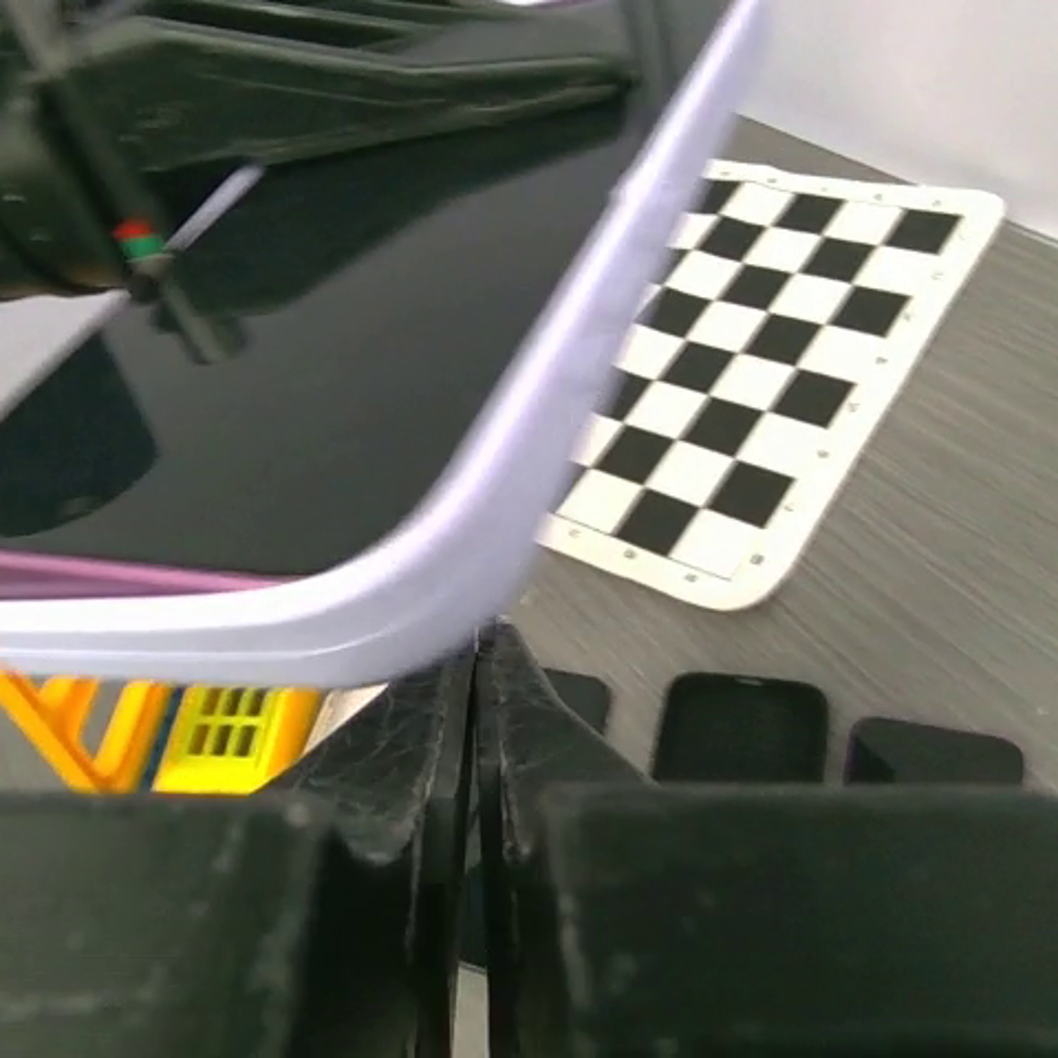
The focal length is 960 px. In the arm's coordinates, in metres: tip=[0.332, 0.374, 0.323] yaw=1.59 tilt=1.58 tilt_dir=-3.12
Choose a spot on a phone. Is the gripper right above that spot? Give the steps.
Phone: at (741, 721)
Going straight down, the gripper lands at: (470, 639)
Gap right in the image ≈ 0.033 m
Gap up in the image ≈ 0.132 m (measured in the arm's xy plane; from this camera angle, the point appears below the landing spot)
Image right, in the arm's axes = (cos(yaw), sin(yaw)) = (cos(1.59), sin(1.59)) = (-0.019, 1.000)
Image up, in the arm's axes = (-sin(yaw), cos(yaw)) = (-1.000, -0.019)
Move = gap right × image right + gap up × image up = 0.033 × (-0.019, 1.000) + 0.132 × (-1.000, -0.019) = (-0.133, 0.030) m
New position = tip + move = (0.332, 0.374) + (-0.133, 0.030) = (0.199, 0.404) m
Distance to move = √((-0.133)² + 0.030²) = 0.136 m
Lined up (within 0.02 m)? 0.136 ≥ 0.02, so no
